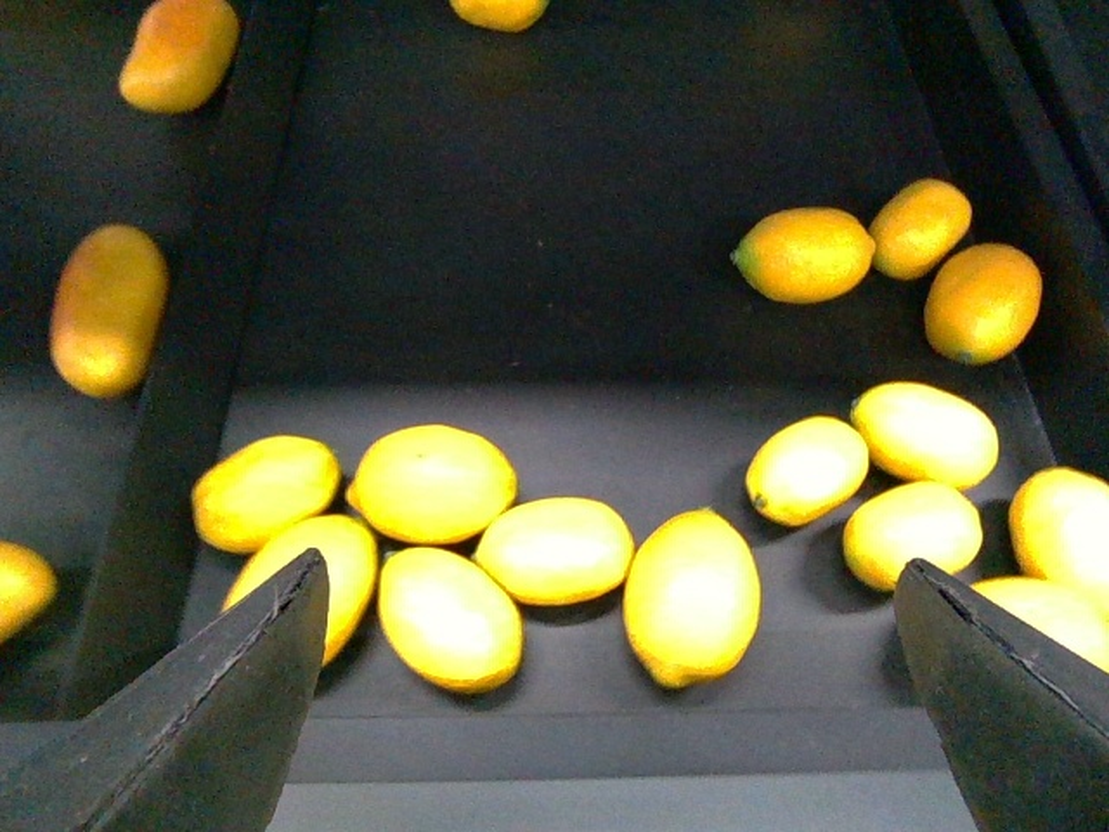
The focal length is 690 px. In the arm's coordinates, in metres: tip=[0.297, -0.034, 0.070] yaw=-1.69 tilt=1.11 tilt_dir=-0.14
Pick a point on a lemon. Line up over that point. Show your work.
Lemon: at (692, 595)
Going straight down, the gripper lands at: (544, 773)
Gap right in the image ≈ 0.070 m
Gap up in the image ≈ 0.080 m
Image right, in the arm's axes = (cos(yaw), sin(yaw)) = (cos(-1.69), sin(-1.69)) = (-0.119, -0.993)
Image up, in the arm's axes = (-sin(yaw), cos(yaw)) = (0.993, -0.119)
Move = gap right * image right + gap up * image up = 0.070 * (-0.119, -0.993) + 0.080 * (0.993, -0.119) = (0.071, -0.079) m
Goal = tip + move = (0.297, -0.034) + (0.071, -0.079) = (0.368, -0.113) m
Length of the move = sqrt(0.071^2 + (-0.079)^2) = 0.106 m
Already lined up (within 0.02 m)? 0.106 >= 0.02, so no
